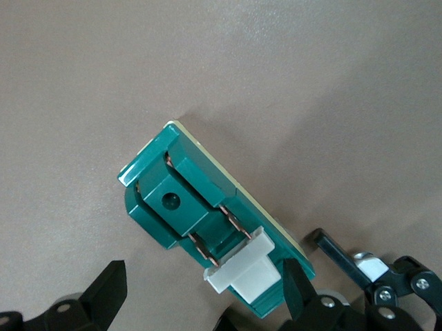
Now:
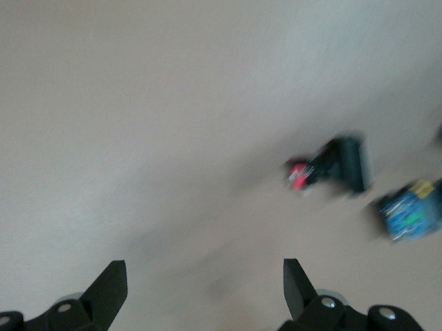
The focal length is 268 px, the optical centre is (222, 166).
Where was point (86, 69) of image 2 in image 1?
out of view
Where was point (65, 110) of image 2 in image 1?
out of view
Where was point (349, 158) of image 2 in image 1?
out of view
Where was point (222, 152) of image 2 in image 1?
out of view
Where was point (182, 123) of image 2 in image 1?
out of view
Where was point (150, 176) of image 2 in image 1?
out of view
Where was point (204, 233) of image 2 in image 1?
out of view
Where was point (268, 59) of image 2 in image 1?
out of view
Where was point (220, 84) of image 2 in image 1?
out of view
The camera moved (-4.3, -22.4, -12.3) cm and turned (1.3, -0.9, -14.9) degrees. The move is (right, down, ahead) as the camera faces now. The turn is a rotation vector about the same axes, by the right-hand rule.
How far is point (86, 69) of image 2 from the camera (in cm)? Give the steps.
Match in image 1: out of view, so can't triangulate
Depth by eye ≈ 25.3 cm
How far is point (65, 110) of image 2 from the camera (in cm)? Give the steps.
Match in image 1: out of view, so can't triangulate
Depth by eye ≈ 26.1 cm
